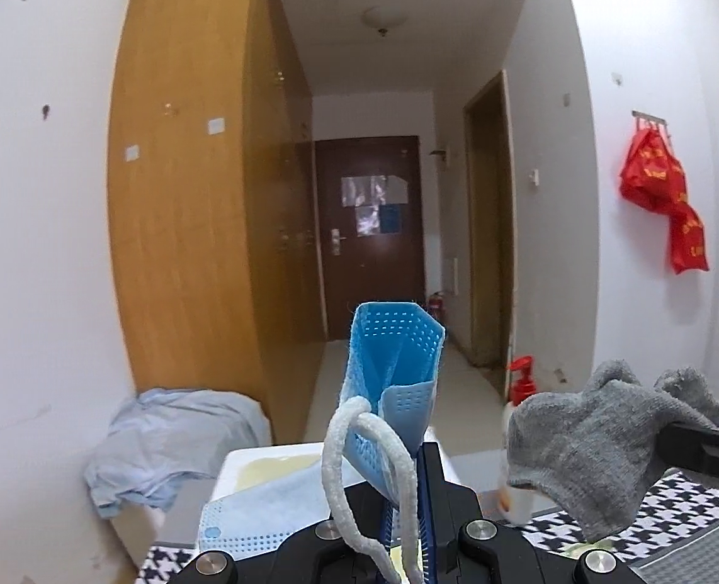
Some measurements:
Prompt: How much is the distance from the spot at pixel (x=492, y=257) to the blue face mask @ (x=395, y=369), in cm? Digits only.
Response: 284.4

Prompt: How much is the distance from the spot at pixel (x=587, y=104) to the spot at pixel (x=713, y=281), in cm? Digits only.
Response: 101.0

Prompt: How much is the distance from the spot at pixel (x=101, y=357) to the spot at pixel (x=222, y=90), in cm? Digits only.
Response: 104.6

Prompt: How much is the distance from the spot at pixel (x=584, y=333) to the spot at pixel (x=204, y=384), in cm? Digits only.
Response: 151.7

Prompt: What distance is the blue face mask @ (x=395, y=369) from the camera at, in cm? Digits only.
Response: 8.0

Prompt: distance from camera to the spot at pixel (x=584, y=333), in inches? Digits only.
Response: 53.4

